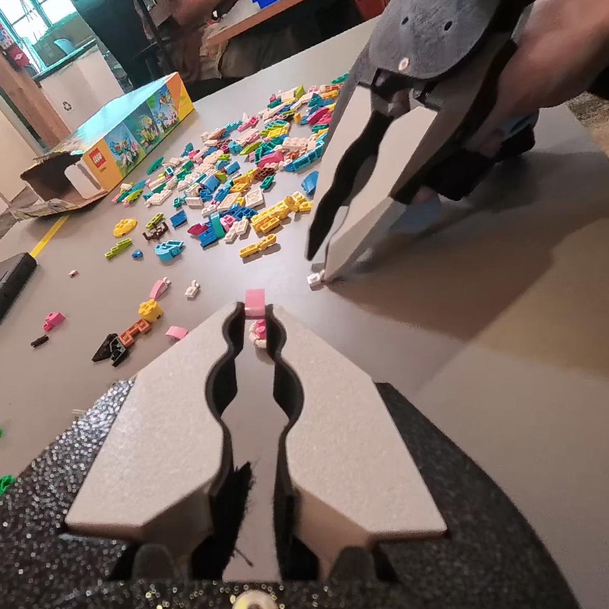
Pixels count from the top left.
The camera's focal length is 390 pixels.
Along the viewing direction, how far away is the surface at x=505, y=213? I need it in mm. 253
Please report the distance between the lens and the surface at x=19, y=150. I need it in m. 4.33
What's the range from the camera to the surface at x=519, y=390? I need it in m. 0.17
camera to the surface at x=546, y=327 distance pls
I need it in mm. 189
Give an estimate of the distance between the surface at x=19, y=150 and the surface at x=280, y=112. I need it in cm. 529
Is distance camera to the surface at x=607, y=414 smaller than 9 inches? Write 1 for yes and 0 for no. 1
